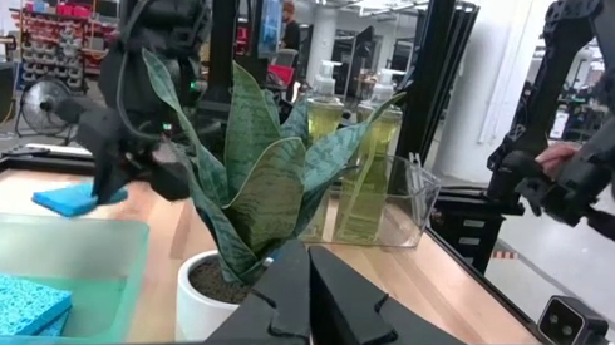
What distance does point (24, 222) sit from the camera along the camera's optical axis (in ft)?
1.13

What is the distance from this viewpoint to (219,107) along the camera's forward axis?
2.289ft

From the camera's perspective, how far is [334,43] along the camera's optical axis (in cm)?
397.8

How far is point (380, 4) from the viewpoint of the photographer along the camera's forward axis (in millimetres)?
3933

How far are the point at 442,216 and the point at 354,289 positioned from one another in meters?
0.69

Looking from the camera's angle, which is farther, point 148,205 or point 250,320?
point 148,205

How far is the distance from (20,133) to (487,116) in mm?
3604

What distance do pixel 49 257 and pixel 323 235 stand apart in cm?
30.7

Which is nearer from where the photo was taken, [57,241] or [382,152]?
[57,241]

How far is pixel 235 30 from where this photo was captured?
2.207ft

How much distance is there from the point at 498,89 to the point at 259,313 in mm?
3722

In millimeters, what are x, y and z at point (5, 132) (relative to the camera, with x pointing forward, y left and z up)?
(2739, 2166, 291)

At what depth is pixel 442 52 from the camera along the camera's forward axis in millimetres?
745

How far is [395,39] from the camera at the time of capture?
12.914ft

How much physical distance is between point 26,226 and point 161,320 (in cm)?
16.0

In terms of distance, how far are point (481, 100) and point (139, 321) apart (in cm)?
361.0

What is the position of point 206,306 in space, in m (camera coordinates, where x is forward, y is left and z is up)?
(0.270, 0.070, -0.092)

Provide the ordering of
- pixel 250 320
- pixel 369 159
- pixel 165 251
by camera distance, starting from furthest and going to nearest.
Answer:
1. pixel 369 159
2. pixel 165 251
3. pixel 250 320

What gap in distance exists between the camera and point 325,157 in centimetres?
27.6

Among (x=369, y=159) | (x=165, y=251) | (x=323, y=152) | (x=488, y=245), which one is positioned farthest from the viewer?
(x=488, y=245)

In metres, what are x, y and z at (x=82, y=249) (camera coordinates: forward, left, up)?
(0.354, 0.207, -0.070)

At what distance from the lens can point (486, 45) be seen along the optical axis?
11.196 ft

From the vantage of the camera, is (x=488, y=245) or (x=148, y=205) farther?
(x=488, y=245)
